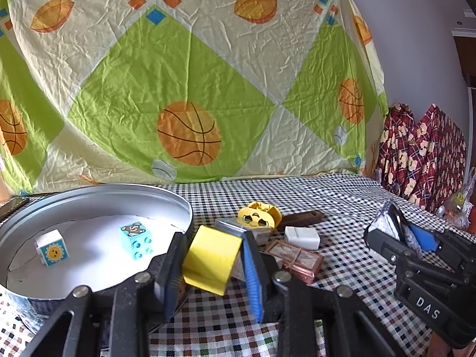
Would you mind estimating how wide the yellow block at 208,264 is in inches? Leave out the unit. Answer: 1.0
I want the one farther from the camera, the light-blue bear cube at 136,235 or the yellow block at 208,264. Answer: light-blue bear cube
